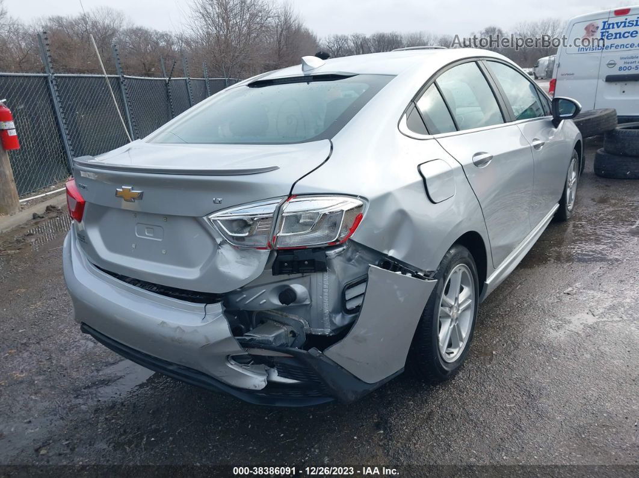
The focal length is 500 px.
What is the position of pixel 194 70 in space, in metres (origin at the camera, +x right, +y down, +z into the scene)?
(-5.96, -8.00, 23.69)

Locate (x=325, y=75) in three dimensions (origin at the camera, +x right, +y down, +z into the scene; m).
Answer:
(0.03, -0.93, 2.83)

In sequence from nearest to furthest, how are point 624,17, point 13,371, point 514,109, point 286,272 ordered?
1. point 286,272
2. point 13,371
3. point 514,109
4. point 624,17

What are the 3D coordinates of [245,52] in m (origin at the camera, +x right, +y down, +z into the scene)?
(-3.43, -8.65, 23.05)

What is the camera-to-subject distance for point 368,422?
2381 mm

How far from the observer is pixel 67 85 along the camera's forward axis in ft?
27.6

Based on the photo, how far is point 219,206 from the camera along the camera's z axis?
6.14 ft

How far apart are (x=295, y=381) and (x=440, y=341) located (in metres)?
0.90

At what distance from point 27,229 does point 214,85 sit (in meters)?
11.5

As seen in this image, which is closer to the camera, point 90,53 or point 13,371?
point 13,371

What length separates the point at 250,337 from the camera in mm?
1866

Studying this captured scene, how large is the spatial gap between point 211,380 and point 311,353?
0.49m

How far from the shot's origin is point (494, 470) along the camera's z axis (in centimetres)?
204

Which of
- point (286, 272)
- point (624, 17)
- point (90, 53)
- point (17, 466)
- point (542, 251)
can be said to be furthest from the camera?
point (90, 53)

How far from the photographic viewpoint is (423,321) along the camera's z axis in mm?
2256

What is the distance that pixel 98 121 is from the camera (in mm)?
9391

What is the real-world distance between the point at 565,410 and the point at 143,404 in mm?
2108

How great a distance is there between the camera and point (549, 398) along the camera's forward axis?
246 cm

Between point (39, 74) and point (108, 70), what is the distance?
934 centimetres

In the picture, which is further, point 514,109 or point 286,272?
point 514,109

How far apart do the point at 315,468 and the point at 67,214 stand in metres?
5.84

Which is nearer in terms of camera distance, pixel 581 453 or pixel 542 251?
pixel 581 453

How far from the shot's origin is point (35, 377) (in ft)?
9.54
